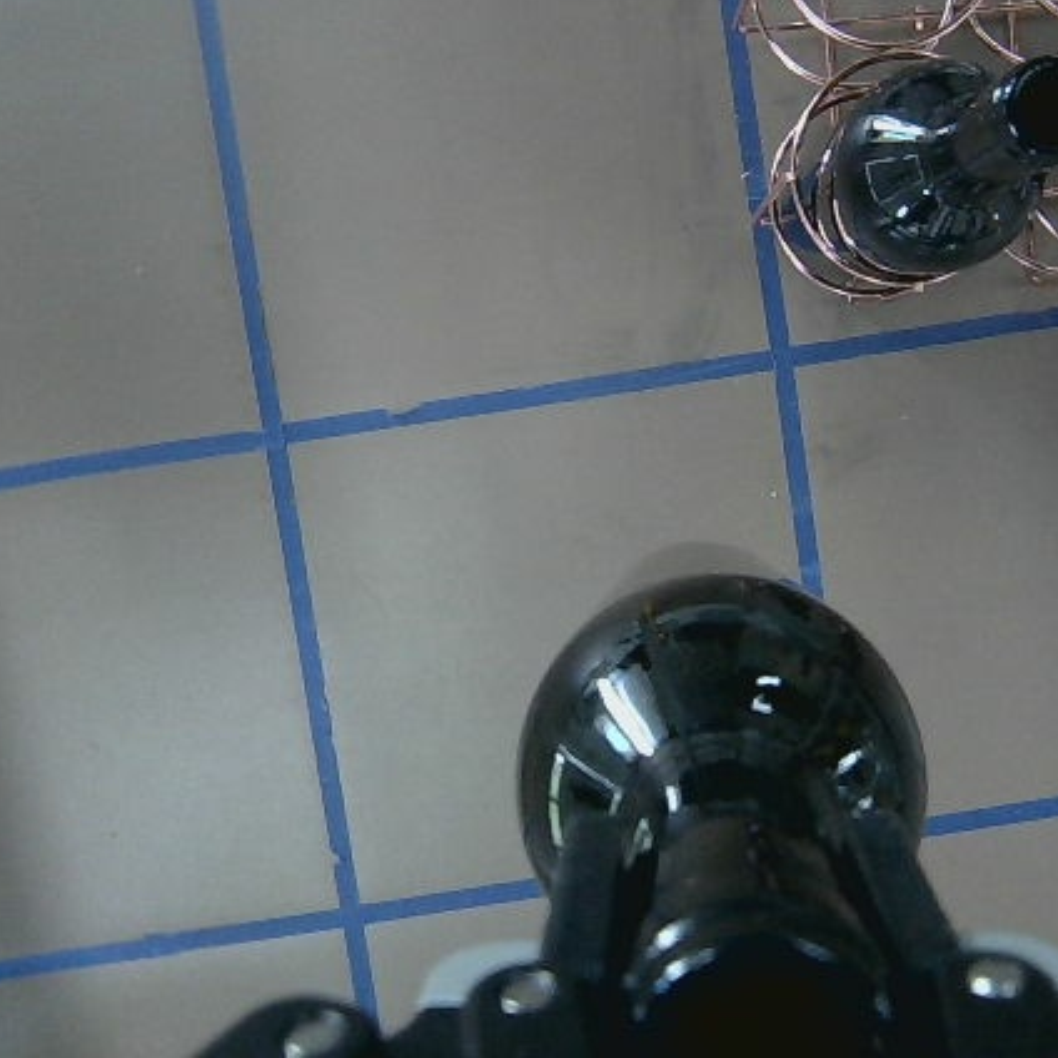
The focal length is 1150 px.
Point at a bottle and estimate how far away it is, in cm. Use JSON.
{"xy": [941, 158], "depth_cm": 35.6}
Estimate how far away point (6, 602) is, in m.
0.551
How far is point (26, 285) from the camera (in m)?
0.541
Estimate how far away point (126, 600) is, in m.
0.553
